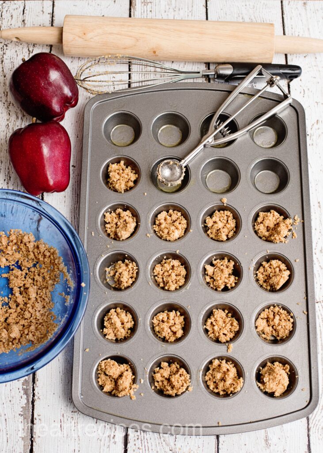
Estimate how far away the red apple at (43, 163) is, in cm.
87.1
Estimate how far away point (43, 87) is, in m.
0.874
